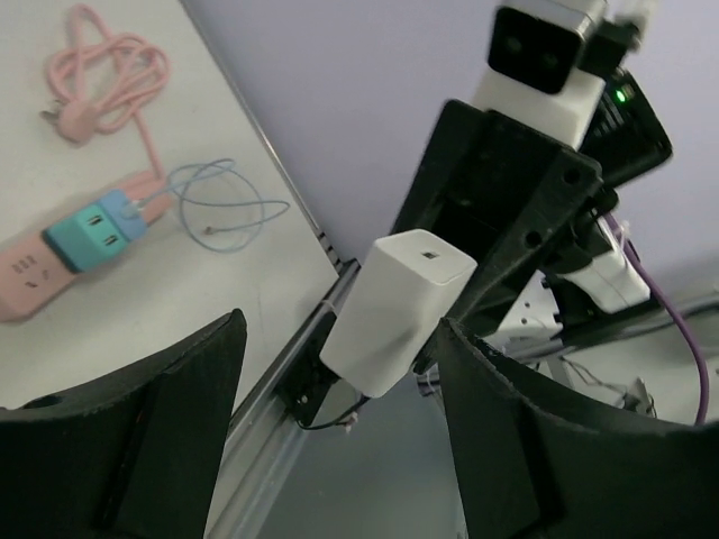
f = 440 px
(1) Checking: how far is pixel (667,106) from my camera right now?
Solution: 635 millimeters.
(2) Could you estimate how far pixel (302,54) is from the camera?
Solution: 735 millimeters.
(3) Camera distance of pixel (82,453)?
Solution: 62 millimeters.
(4) Estimate how far from the lens pixel (245,521) is.
Solution: 427 millimeters.
(5) From the camera, how far is pixel (467,249)?
Solution: 240 millimeters.
